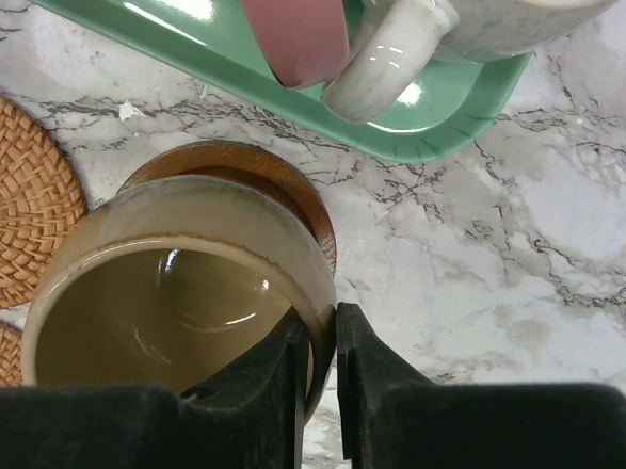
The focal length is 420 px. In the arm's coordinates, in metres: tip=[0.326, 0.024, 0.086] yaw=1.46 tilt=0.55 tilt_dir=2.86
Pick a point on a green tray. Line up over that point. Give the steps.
Green tray: at (203, 37)
Where the gripper would land: (324, 309)
Error right in the picture ≈ -0.044 m
Error up in the picture ≈ 0.095 m
Picture right, in the arm's axes = (cos(yaw), sin(yaw)) = (cos(1.46), sin(1.46)) = (0.111, 0.994)
Picture up, in the arm's axes = (-sin(yaw), cos(yaw)) = (-0.994, 0.111)
Move = error right · picture right + error up · picture up = -0.044 · (0.111, 0.994) + 0.095 · (-0.994, 0.111) = (-0.099, -0.033) m
Goal = tip + move = (0.326, 0.024) + (-0.099, -0.033) = (0.227, -0.009) m
Length of the move = √((-0.099)² + (-0.033)²) = 0.104 m
Lined up to begin with (within 0.02 m)? 0.104 ≥ 0.02, so no
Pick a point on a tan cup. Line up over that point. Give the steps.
Tan cup: at (178, 274)
Where the gripper would land: (324, 309)
Error right in the picture ≈ -0.058 m
Error up in the picture ≈ 0.002 m
Picture right, in the arm's axes = (cos(yaw), sin(yaw)) = (cos(1.46), sin(1.46)) = (0.111, 0.994)
Picture up, in the arm's axes = (-sin(yaw), cos(yaw)) = (-0.994, 0.111)
Move = error right · picture right + error up · picture up = -0.058 · (0.111, 0.994) + 0.002 · (-0.994, 0.111) = (-0.008, -0.057) m
Goal = tip + move = (0.326, 0.024) + (-0.008, -0.057) = (0.318, -0.033) m
Length of the move = √((-0.008)² + (-0.057)²) = 0.058 m
Lined up to begin with (within 0.02 m)? 0.058 ≥ 0.02, so no
